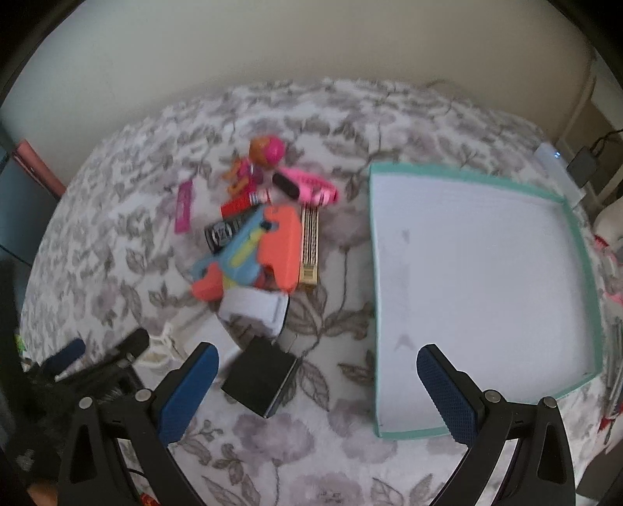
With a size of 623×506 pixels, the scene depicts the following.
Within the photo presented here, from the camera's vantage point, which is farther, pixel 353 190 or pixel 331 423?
pixel 353 190

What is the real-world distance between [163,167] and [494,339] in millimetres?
488

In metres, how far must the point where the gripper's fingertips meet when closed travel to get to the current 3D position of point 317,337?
0.062

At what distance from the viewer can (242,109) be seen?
1.096 feet

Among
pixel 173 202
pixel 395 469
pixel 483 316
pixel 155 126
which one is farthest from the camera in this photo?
pixel 155 126

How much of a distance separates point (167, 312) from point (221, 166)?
0.197 metres

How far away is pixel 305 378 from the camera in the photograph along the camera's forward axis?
179mm

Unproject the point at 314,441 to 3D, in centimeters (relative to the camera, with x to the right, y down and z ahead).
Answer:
(-0.1, 13.3, 15.8)

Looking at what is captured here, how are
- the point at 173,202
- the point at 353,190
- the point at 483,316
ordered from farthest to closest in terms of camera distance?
the point at 173,202
the point at 353,190
the point at 483,316

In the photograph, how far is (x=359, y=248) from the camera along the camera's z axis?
214mm

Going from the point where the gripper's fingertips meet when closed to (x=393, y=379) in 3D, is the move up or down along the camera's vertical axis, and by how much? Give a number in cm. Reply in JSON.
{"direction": "down", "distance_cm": 4.6}

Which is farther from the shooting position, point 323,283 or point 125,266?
point 125,266

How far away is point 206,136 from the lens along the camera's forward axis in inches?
12.40

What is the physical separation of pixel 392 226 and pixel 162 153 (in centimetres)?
40.3

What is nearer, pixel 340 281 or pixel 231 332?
pixel 231 332

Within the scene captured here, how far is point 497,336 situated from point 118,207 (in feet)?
1.723

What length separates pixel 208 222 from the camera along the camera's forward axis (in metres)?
0.246

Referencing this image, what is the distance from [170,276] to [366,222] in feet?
0.697

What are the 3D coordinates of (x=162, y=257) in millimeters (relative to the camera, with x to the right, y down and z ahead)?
(-177, -20, 237)

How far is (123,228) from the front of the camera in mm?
266

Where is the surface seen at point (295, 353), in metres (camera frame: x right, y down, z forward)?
(-0.016, 0.064, 0.187)

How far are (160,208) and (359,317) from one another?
11.25 inches

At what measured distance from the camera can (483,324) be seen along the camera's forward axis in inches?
6.74

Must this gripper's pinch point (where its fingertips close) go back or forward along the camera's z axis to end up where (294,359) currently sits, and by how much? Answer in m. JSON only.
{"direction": "forward", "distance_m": 0.032}

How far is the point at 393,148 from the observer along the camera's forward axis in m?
0.255

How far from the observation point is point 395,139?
0.259 m

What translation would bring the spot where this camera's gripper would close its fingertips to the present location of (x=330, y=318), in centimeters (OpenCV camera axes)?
(1.1, -0.1, 6.5)
